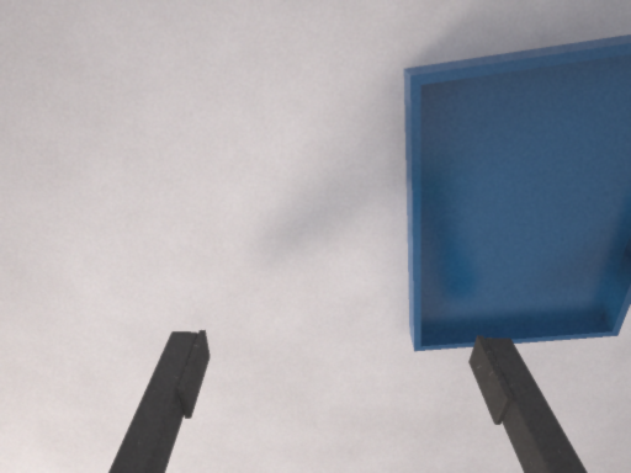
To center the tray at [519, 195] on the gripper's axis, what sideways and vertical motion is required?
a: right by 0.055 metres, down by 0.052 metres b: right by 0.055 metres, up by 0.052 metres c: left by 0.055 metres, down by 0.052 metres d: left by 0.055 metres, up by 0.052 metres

b

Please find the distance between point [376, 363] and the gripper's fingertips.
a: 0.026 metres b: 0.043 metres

b

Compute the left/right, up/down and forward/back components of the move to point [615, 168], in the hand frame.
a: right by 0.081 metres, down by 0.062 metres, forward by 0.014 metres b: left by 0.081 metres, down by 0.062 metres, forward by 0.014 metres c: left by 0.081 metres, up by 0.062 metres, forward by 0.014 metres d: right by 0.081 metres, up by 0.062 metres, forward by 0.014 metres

d

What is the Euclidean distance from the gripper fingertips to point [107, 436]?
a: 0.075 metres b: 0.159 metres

b

